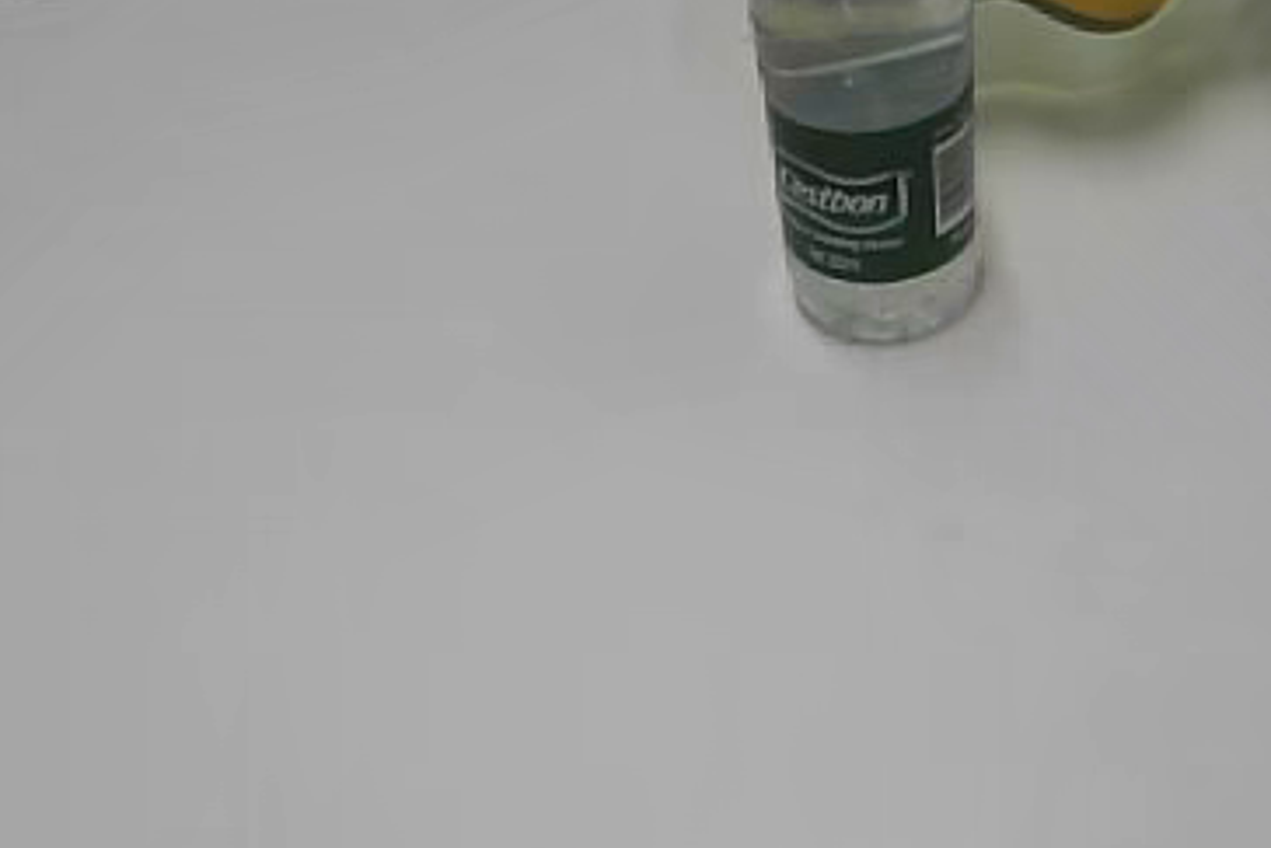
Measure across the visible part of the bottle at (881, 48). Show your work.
Physical span ~ 5.7 cm
Edge pixels: (761, 52), (974, 46)
Span in the image = sqrt((974 - 761)**2 + (52 - 46)**2) = 213 px
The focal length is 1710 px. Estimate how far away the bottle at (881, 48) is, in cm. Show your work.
Distance = focal length * physical span / span in the image = 1710 * 5.7 / 213 = 45.8 cm
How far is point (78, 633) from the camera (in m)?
0.461
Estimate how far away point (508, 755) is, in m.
0.424
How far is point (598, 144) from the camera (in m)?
0.591
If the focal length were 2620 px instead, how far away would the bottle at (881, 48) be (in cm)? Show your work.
Distance = focal length * physical span / span in the image = 2620 * 5.7 / 213 = 70.1 cm
